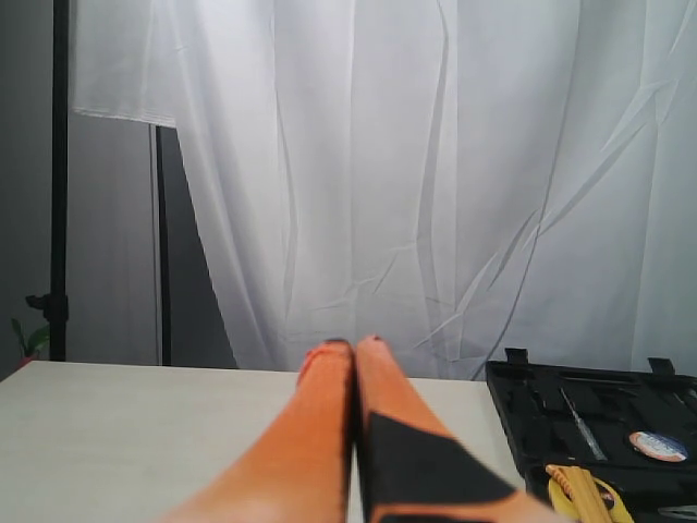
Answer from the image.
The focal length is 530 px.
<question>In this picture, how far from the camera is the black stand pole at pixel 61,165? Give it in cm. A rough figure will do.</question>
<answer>73 cm</answer>
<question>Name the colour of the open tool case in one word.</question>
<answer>Black</answer>
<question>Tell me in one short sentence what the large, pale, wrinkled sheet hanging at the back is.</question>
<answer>It is a white fabric curtain used as a backdrop.</answer>
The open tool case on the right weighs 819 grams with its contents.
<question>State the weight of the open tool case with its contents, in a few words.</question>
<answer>819 grams</answer>
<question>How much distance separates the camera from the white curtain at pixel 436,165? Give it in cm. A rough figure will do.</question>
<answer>68 cm</answer>
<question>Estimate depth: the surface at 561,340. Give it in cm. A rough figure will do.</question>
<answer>72 cm</answer>
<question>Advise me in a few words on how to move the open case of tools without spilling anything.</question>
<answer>Keep it level and lift slowly.</answer>
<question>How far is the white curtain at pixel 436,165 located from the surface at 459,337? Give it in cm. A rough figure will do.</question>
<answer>24 cm</answer>
